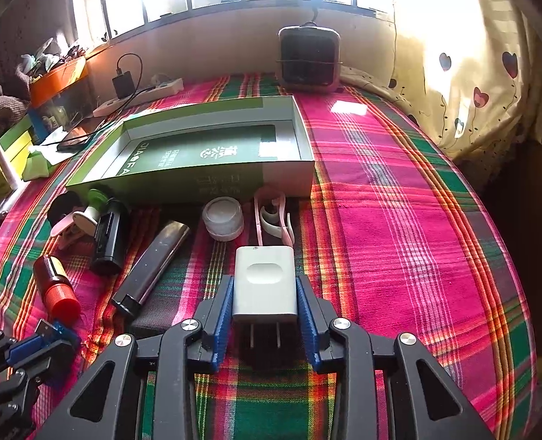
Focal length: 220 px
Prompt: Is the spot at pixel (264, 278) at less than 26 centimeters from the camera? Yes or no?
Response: Yes

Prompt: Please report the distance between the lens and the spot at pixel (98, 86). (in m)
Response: Around 0.472 meters

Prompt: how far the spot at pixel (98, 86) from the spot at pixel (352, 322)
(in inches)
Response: Around 33.9 inches

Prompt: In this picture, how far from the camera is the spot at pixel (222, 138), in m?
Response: Around 0.245 meters

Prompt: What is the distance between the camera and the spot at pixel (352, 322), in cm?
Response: Around 7.9 centimeters

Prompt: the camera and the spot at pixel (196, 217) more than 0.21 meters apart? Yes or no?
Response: No

